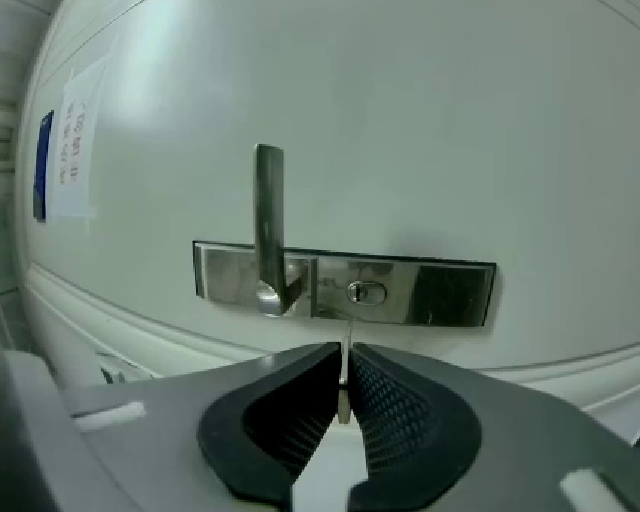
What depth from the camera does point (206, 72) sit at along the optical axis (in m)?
0.205

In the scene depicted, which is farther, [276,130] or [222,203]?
[222,203]

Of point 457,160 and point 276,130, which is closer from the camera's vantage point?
point 457,160

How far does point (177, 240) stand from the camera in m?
0.254

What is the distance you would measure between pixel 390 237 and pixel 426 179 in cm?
6.2

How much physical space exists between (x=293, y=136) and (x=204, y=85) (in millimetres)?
137

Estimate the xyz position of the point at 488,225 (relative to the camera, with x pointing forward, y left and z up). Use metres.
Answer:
(0.173, -0.157, 0.027)

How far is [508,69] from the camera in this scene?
0.132 m

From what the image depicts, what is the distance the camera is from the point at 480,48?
0.442ft

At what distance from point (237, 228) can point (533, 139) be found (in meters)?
0.315

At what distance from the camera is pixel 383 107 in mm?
173

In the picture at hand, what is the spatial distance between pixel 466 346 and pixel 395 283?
0.115m

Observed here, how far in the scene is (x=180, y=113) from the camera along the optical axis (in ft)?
0.728

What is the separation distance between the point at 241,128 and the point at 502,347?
14.53 inches

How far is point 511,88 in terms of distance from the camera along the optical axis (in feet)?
0.448

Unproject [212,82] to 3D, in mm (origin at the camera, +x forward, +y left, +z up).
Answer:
(206, 129, 192)

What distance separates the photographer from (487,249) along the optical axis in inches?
6.98

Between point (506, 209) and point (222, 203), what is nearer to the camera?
point (506, 209)

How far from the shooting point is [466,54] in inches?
5.53

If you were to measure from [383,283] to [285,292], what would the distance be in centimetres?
8.9

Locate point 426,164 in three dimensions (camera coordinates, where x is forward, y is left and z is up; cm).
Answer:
(17.5, -9.3, 8.2)
